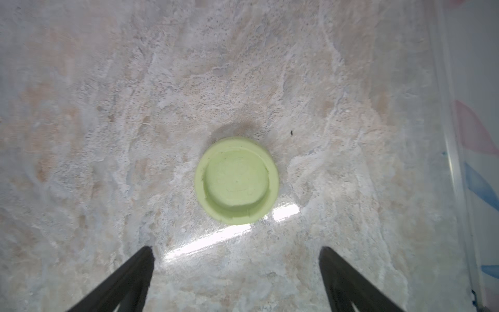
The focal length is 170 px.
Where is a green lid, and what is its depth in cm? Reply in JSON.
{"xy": [236, 182], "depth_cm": 17.5}
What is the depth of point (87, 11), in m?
0.149
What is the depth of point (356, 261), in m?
0.195
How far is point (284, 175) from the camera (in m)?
0.177
